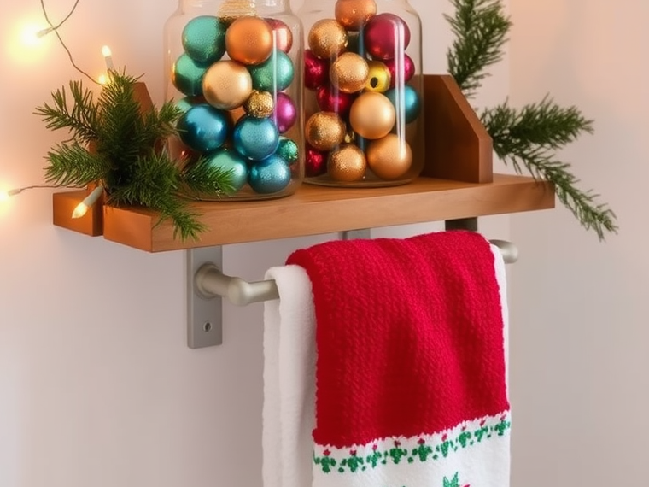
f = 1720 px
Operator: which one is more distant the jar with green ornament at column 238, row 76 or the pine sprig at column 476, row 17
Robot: Of the jar with green ornament at column 238, row 76 and the pine sprig at column 476, row 17, the one sitting further away is the pine sprig.
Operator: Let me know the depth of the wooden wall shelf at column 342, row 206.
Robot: The camera sees the wooden wall shelf at column 342, row 206 at a depth of 1.2 meters.
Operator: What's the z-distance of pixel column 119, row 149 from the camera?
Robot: The camera sees pixel column 119, row 149 at a depth of 1.2 meters.
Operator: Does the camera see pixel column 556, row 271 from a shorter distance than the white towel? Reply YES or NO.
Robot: NO
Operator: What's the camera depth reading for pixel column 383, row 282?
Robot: Relative to the camera, pixel column 383, row 282 sits at a depth of 1.2 meters.
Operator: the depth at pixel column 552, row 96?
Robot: In this image, the depth of pixel column 552, row 96 is roughly 1.5 meters.
